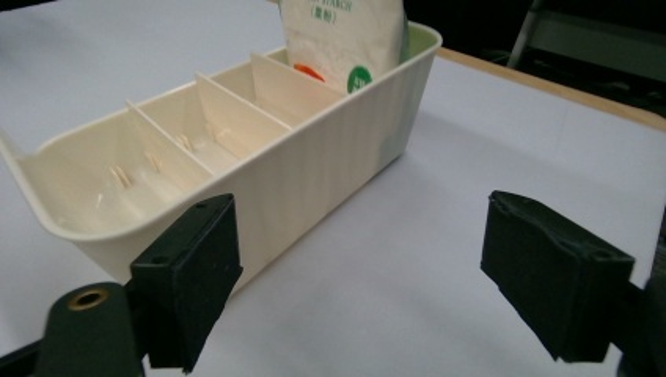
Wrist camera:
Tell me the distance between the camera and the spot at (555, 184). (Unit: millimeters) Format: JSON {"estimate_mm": 261}
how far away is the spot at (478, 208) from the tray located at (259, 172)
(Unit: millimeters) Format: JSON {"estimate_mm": 169}
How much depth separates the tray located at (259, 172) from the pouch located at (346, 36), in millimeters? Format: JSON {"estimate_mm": 70}
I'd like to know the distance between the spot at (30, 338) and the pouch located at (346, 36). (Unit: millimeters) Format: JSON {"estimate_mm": 237}
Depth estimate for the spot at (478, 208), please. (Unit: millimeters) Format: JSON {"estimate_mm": 241}
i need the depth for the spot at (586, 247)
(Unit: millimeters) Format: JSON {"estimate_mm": 67}
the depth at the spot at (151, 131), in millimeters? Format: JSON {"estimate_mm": 213}
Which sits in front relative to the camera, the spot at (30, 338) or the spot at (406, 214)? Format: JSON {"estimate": "spot at (30, 338)"}
